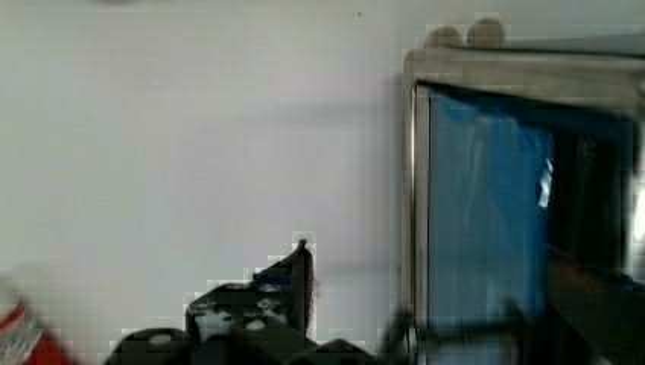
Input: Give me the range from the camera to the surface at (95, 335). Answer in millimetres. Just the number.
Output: 340
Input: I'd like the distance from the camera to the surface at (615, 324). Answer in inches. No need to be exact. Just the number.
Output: 5
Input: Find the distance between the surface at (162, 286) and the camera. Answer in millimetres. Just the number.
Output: 337
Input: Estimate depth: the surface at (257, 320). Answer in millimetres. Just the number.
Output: 103
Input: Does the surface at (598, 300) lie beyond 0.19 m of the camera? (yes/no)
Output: no
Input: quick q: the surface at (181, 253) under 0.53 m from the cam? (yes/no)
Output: yes
